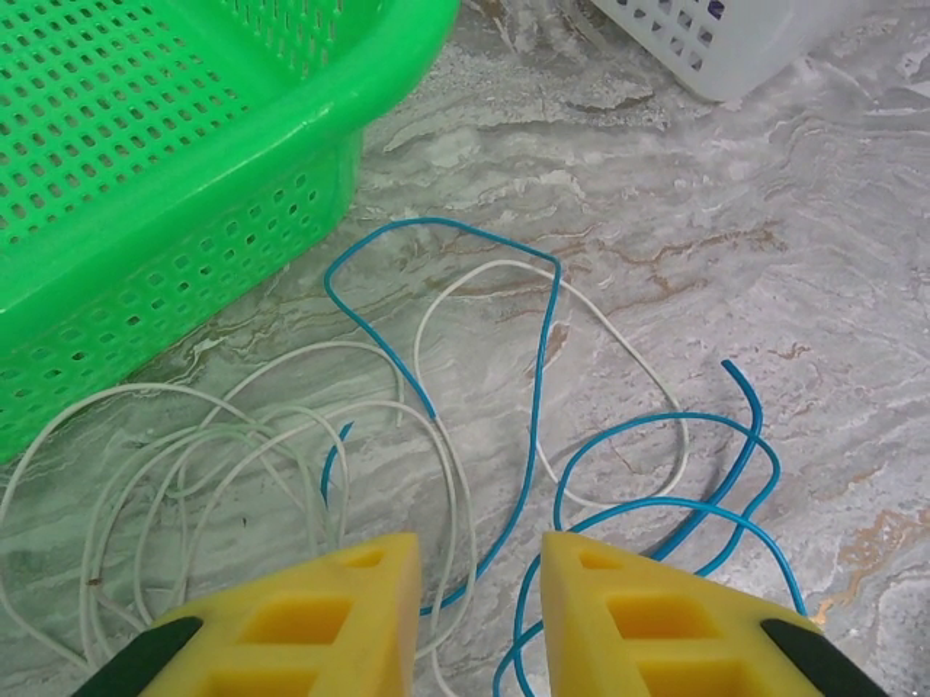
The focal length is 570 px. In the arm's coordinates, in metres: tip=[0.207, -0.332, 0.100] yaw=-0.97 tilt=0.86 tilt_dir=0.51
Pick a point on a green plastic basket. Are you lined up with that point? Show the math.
Green plastic basket: at (160, 177)
Going straight down, the gripper lands at: (453, 579)
Offset right in the image ≈ -0.058 m
Offset up in the image ≈ 0.063 m
Image right, in the arm's axes = (cos(yaw), sin(yaw)) = (cos(-0.97), sin(-0.97)) = (0.565, -0.825)
Image up, in the arm's axes = (-sin(yaw), cos(yaw)) = (0.825, 0.565)
Move = offset right · image right + offset up · image up = -0.058 · (0.565, -0.825) + 0.063 · (0.825, 0.565) = (0.019, 0.083) m
Target = tip + move = (0.207, -0.332) + (0.019, 0.083) = (0.226, -0.249) m
Length of the move = √(0.019² + 0.083²) = 0.085 m
Lined up (within 0.02 m)? 0.085 ≥ 0.02, so no
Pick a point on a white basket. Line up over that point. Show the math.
White basket: at (721, 47)
Going straight down, the gripper lands at: (453, 579)
Offset right in the image ≈ 0.096 m
Offset up in the image ≈ 0.182 m
Image right, in the arm's axes = (cos(yaw), sin(yaw)) = (cos(-0.97), sin(-0.97)) = (0.565, -0.825)
Image up, in the arm's axes = (-sin(yaw), cos(yaw)) = (0.825, 0.565)
Move = offset right · image right + offset up · image up = 0.096 · (0.565, -0.825) + 0.182 · (0.825, 0.565) = (0.204, 0.024) m
Target = tip + move = (0.207, -0.332) + (0.204, 0.024) = (0.411, -0.308) m
Length of the move = √(0.204² + 0.024²) = 0.205 m
Lined up already (within 0.02 m)? 0.205 ≥ 0.02, so no
